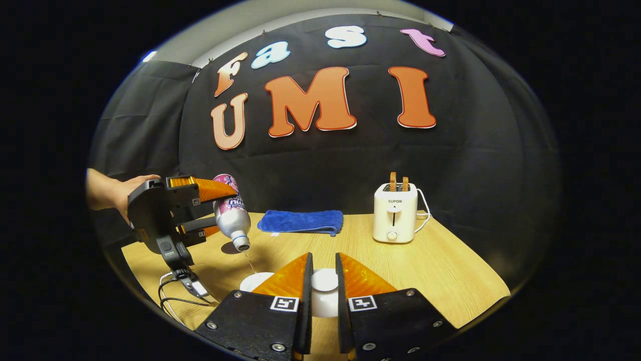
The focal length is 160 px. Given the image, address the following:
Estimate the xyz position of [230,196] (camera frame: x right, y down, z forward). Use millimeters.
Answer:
(-170, 25, 259)

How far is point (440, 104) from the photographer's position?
398 millimetres

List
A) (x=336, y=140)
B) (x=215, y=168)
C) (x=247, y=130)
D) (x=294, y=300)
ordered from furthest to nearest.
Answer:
(x=215, y=168) → (x=247, y=130) → (x=336, y=140) → (x=294, y=300)

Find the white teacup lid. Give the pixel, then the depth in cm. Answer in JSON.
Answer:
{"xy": [324, 281], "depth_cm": 10.2}

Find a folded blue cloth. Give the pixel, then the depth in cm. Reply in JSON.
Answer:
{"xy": [300, 222], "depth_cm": 60.4}

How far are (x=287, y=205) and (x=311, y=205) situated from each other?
120 millimetres

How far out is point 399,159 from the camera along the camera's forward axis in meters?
0.532

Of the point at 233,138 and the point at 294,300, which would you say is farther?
the point at 233,138

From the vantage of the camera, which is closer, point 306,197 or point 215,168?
point 306,197

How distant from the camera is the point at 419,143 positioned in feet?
1.598

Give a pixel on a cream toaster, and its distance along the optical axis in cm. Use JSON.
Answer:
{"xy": [395, 213], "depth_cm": 37.1}

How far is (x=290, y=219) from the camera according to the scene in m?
0.627

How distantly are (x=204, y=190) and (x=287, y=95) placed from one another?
0.561 m

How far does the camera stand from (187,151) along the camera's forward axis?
2.755 feet

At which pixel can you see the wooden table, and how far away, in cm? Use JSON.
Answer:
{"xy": [440, 271], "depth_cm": 22.3}

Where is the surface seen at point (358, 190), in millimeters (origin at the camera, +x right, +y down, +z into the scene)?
(146, 26, 616)

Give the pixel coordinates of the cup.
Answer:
[255, 282]

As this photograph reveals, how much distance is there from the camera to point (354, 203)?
0.639 metres

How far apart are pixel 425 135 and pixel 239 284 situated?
76.6 cm

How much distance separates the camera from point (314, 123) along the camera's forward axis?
572 mm

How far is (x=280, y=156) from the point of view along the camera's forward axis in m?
0.654

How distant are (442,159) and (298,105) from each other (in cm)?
61.4
